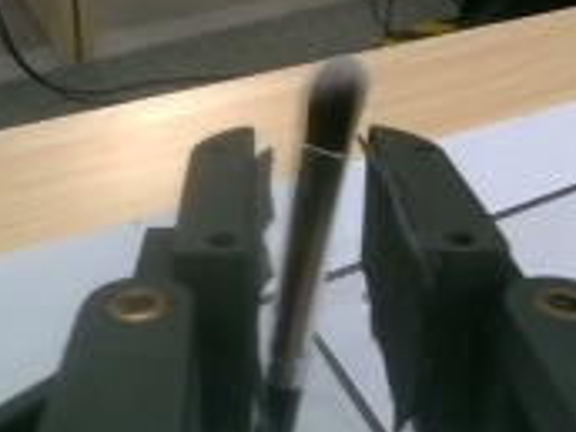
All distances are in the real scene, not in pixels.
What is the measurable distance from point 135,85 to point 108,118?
3.937 ft

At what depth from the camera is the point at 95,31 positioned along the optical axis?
1604mm

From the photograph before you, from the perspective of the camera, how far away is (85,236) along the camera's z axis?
26.9 centimetres

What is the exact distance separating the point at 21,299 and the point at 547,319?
211mm

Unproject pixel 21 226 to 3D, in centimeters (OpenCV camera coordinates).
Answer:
(-11.2, 0.4, 29.9)

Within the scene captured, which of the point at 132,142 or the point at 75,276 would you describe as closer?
the point at 75,276

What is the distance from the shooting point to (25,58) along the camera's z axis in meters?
1.52

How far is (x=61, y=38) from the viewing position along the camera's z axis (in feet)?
4.85

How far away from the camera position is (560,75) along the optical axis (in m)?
0.43

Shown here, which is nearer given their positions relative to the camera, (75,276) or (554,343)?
(554,343)

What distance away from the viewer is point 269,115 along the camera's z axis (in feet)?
1.22

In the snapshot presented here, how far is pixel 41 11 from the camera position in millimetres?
1494

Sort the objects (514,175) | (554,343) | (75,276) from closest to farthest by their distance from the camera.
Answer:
(554,343)
(75,276)
(514,175)

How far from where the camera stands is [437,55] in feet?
1.42

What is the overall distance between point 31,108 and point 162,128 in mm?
1162

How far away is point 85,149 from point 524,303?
29.4cm

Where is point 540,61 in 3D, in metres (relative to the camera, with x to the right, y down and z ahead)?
(0.152, -0.094, 0.443)

